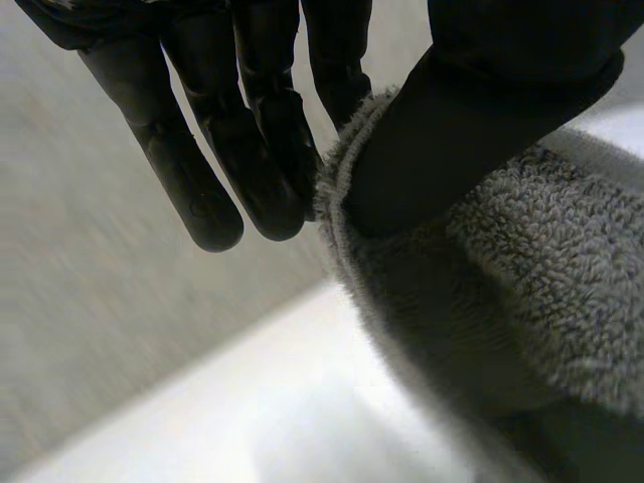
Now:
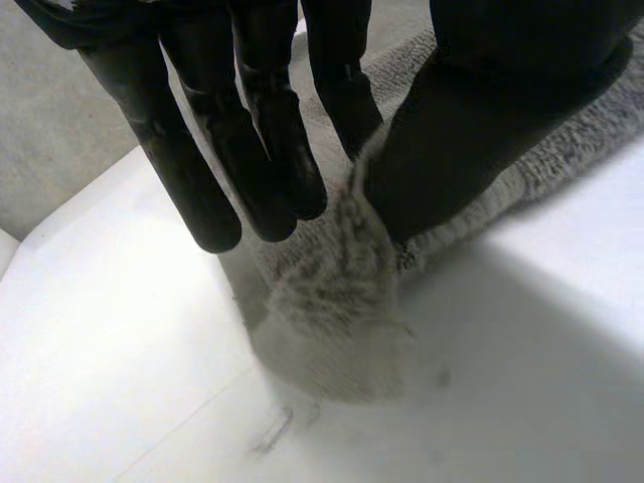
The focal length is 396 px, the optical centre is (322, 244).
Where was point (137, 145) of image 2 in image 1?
[134, 398]
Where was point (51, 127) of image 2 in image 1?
[52, 379]
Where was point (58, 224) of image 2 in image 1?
out of view
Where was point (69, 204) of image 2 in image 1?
[40, 469]
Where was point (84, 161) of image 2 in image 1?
[74, 413]
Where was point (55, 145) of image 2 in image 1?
[50, 396]
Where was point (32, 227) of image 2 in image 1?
out of view
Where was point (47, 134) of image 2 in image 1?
[46, 385]
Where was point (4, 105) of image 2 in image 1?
[13, 359]
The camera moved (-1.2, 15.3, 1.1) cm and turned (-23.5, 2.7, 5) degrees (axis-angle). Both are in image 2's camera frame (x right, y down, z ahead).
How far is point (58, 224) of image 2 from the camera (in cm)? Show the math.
Match in image 1: out of view, so can't triangulate
Depth ≈ 49.8 cm
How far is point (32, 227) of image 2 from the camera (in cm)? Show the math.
Match in image 1: out of view, so can't triangulate
Depth ≈ 58.2 cm
